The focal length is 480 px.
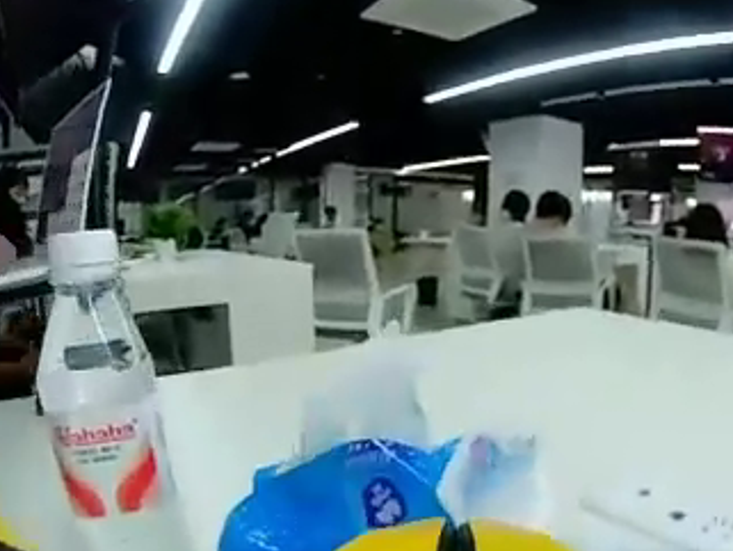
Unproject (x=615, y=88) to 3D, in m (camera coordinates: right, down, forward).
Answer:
(2.458, -1.980, 4.253)

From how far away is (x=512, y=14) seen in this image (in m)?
3.13

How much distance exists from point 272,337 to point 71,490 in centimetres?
202.3

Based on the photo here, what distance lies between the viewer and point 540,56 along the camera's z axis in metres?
3.90

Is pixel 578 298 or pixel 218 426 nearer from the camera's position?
pixel 218 426

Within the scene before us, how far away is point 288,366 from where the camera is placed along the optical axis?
0.62 meters

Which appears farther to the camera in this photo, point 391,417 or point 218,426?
point 218,426

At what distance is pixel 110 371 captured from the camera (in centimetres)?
17.5

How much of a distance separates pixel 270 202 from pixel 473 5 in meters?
3.13

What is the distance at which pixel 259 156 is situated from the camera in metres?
5.32

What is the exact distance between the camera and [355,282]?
2460 millimetres

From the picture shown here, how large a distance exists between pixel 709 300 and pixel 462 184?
318.4 centimetres

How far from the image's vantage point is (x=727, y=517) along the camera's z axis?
21.6 centimetres

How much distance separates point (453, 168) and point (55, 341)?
193.35 inches

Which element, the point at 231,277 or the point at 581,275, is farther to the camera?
the point at 581,275

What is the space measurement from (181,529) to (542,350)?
572 millimetres

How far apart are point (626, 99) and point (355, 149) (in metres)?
2.91

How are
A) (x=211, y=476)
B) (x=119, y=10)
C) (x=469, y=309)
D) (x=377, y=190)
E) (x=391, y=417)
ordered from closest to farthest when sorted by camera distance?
1. (x=391, y=417)
2. (x=211, y=476)
3. (x=119, y=10)
4. (x=469, y=309)
5. (x=377, y=190)

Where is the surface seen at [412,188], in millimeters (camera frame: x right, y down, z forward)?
(463, -903, 4999)

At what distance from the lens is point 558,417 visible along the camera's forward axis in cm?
41.8

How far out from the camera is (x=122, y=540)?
170 mm

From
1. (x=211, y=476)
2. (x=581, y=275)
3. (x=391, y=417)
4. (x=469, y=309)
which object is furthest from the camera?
(x=469, y=309)

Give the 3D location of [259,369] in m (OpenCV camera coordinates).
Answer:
(-0.140, 0.117, 0.608)
